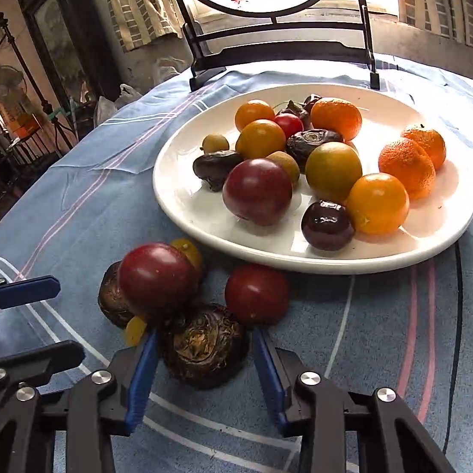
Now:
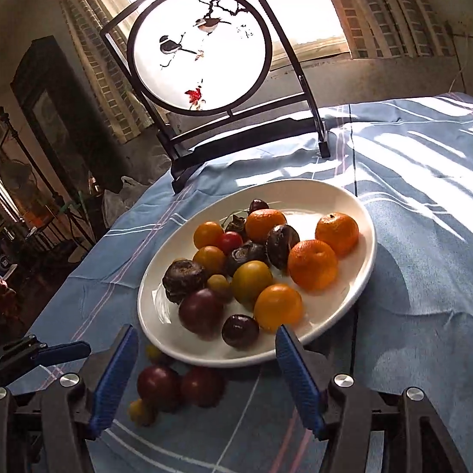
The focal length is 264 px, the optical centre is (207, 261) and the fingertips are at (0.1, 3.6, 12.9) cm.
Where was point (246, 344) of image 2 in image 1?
[336, 244]
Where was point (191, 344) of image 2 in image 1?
[239, 236]
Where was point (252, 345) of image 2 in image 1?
[343, 248]
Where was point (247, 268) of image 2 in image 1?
[331, 148]
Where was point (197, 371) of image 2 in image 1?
[254, 270]
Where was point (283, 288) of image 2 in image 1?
[390, 179]
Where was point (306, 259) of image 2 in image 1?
[411, 157]
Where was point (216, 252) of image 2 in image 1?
[275, 128]
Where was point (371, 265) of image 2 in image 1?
out of view
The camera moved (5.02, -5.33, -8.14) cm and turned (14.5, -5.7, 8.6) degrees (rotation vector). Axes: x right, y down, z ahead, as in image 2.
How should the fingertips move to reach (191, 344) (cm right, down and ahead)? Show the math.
In image 1: (239, 236)
Lens distortion: small
Without the rotation = (239, 236) rotated by (-14.5, 5.7, -8.6) degrees = (267, 297)
Shift in x = 267 - 191 = 76 px
Pixels from centre = 267 - 207 = 60 px
Depth = (focal length · move right - pixels from centre · move ahead) / shift = (264 · 5.02 - 60 · (-8.14)) / 76 = (1325.28 - (-488.4)) / 76 = 1813.68 / 76 = 23.9 cm
Right of the camera ≈ -1.5 cm
Down from the camera ≈ 7.8 cm
From the fingertips = (right, down, depth) - fingertips = (-1.5, 7.8, 23.9) - (0.1, 3.6, 12.9) = (-1.6, 4.2, 11.0) cm
Between the fingers? no
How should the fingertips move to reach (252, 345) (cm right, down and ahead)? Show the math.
In image 1: (343, 248)
Lens distortion: significant, but it mostly cancels in the depth
Without the rotation = (343, 248) rotated by (-14.5, 5.7, -8.6) degrees = (381, 293)
Shift in x = 381 - 252 = 129 px
Pixels from centre = 381 - 207 = 174 px
Depth = (focal length · move right - pixels from centre · move ahead) / shift = (264 · 5.02 - 174 · (-8.14)) / 129 = (1325.28 - (-1416.36)) / 129 = 2741.64 / 129 = 21.3 cm
Right of the camera ≈ 3.8 cm
Down from the camera ≈ 7.1 cm
From the fingertips = (right, down, depth) - fingertips = (3.8, 7.1, 21.3) - (0.1, 3.6, 12.9) = (3.7, 3.5, 8.4) cm
Between the fingers? no
